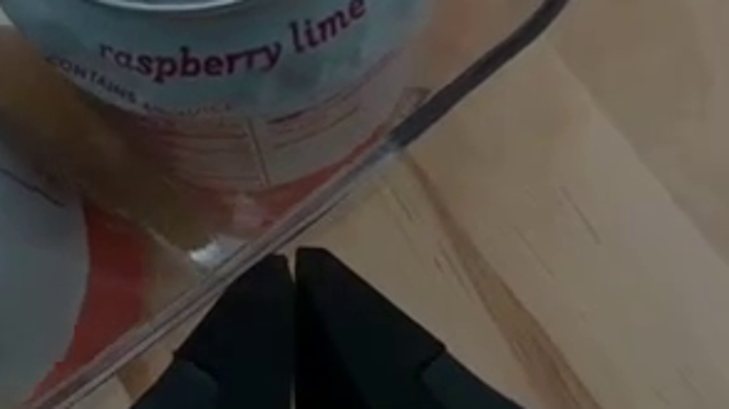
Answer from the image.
Query: Is the point at (x=435, y=378) nearer the camera than the point at (x=678, y=167), or is it the reverse?
Result: The point at (x=435, y=378)
Query: Not the pixel distance, the real one: how far is the point at (x=544, y=390) from the point at (x=695, y=350)? Measure in inches.
Result: Approx. 1.4 inches
Query: If I'm looking through this camera, how far away is the point at (x=75, y=117)? Measure in inches.
Result: Approx. 8.1 inches
Query: Which is at a greater distance from the camera, the point at (x=142, y=335) or the point at (x=204, y=343)?
Result: The point at (x=142, y=335)
Query: What's the range from the camera to the point at (x=695, y=350)? Measure in inches.
Result: Approx. 8.0 inches
Query: distance camera the point at (x=544, y=390)
Measure in inches.
Result: Approx. 7.9 inches
Query: Find the distance between the point at (x=678, y=167) and the point at (x=75, y=117). Measure in inches.
Result: Approx. 6.0 inches
